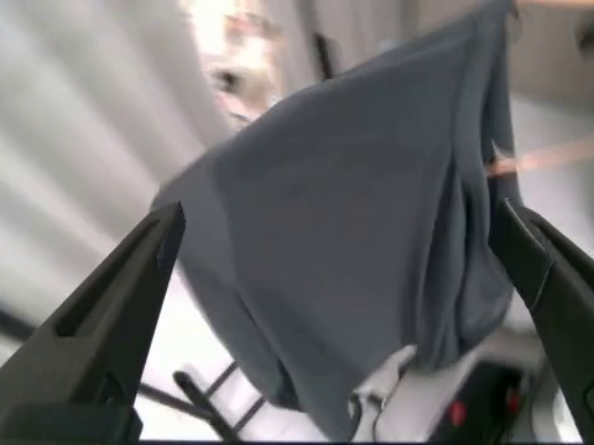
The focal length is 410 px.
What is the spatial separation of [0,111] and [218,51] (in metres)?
0.755

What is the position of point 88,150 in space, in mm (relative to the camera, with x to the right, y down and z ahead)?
(-612, -213, 1187)

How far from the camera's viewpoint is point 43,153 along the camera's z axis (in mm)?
1103

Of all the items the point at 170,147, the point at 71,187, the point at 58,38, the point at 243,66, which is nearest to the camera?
the point at 243,66

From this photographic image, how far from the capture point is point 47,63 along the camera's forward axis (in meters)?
1.011

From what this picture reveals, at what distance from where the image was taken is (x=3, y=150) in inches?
40.41

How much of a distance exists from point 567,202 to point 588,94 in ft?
1.564

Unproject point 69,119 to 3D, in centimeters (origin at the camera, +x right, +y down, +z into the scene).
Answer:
(-62.4, -28.5, 111.0)

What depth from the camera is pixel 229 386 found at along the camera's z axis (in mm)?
1186

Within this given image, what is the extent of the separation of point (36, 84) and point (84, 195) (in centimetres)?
34.2

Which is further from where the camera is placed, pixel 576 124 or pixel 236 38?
pixel 576 124

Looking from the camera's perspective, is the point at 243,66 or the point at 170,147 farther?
the point at 170,147

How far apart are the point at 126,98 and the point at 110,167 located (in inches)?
8.73

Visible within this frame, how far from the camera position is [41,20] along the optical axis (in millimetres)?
961

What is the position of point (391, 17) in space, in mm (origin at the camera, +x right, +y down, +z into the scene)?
(448, -966, 1872)

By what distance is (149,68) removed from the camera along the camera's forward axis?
118.6 centimetres

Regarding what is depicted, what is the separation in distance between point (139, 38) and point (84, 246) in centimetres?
67.2

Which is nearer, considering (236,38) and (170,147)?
(236,38)

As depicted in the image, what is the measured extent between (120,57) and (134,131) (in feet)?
0.723

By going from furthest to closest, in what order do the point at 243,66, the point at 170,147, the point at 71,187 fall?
the point at 170,147 > the point at 71,187 > the point at 243,66

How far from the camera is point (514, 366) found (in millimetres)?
799

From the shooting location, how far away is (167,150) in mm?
1366

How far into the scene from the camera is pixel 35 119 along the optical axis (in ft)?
3.456
